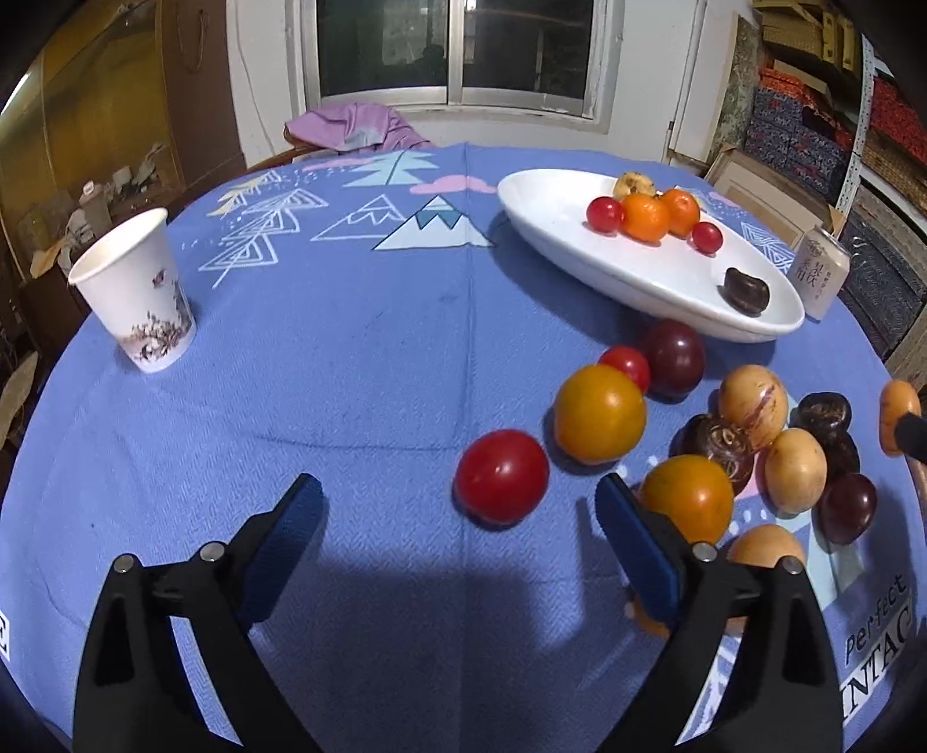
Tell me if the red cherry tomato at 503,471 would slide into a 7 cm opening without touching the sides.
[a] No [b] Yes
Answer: [b]
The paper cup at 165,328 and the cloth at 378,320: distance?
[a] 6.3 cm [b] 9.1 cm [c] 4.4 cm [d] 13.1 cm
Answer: [d]
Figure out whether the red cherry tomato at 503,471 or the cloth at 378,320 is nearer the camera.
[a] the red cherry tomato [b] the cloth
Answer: [a]
